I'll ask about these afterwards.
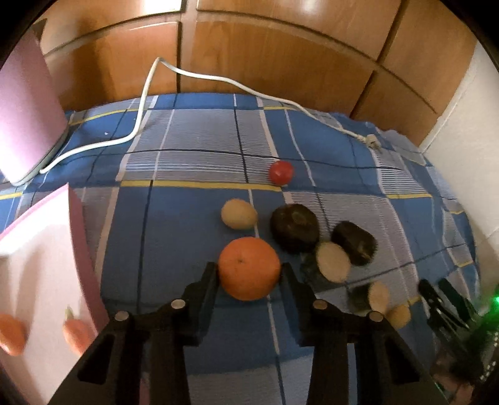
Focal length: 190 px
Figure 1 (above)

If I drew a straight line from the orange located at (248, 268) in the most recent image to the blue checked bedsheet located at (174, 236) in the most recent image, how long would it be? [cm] 7.5 centimeters.
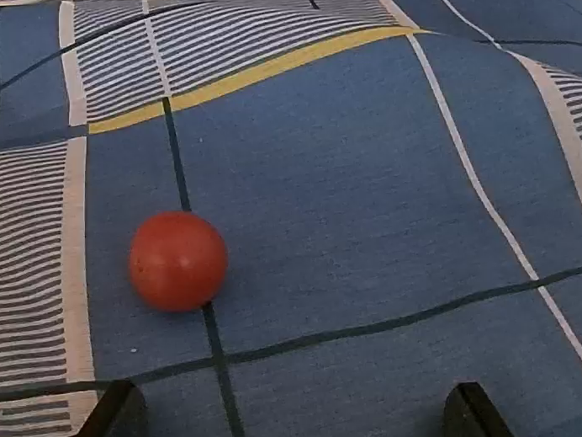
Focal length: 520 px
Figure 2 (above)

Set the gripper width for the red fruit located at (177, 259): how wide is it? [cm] 2.6 centimeters.
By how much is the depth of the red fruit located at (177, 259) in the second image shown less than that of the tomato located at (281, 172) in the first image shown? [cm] 6.2 centimeters.
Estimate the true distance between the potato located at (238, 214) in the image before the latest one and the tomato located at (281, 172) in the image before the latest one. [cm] 7.1 centimeters.
